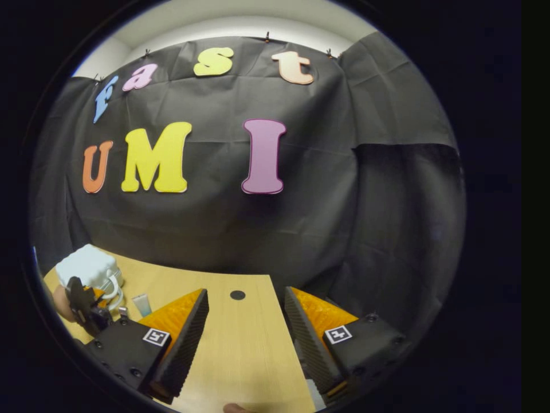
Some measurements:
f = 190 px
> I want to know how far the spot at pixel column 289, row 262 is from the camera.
0.759 m
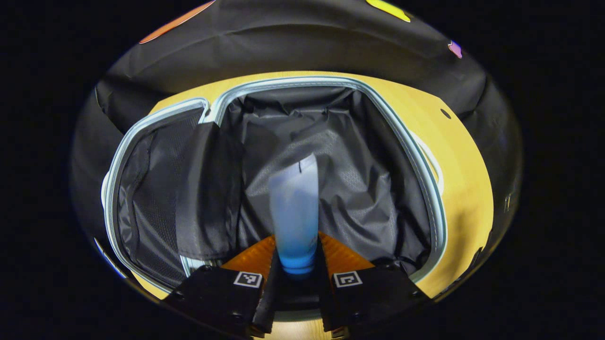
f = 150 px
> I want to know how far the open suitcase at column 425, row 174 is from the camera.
0.121 m
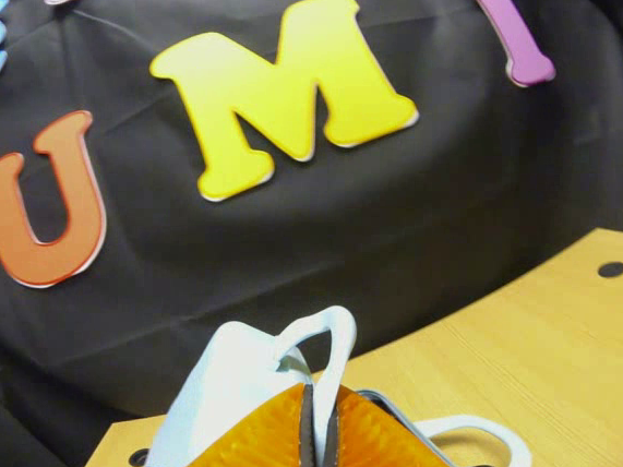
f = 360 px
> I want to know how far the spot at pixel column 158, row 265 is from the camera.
0.565 m
